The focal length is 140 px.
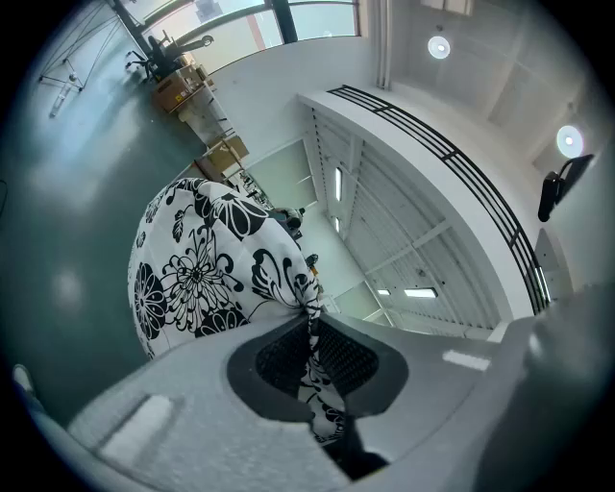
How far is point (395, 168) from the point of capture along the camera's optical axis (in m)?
1.86

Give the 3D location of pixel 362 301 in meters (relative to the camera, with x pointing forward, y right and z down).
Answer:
(5.196, 2.084, 2.206)

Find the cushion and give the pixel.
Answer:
[197,275]

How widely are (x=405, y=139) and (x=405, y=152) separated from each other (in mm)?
264

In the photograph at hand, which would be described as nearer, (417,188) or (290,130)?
(417,188)

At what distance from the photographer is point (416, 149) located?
1340 millimetres

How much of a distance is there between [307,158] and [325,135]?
114.6cm

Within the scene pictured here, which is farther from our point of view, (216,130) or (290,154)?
(290,154)

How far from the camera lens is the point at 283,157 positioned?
12.535 ft

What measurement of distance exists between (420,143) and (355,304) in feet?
17.34

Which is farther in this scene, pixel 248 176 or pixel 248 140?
pixel 248 176

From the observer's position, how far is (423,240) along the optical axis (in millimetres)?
2005

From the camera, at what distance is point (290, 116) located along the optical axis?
9.275 ft

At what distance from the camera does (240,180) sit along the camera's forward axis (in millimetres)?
3735

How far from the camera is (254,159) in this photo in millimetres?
3420

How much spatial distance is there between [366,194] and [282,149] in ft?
8.41

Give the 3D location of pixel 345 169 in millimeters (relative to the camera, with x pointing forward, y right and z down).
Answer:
(2887, 795, -1611)

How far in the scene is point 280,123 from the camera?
9.445 ft
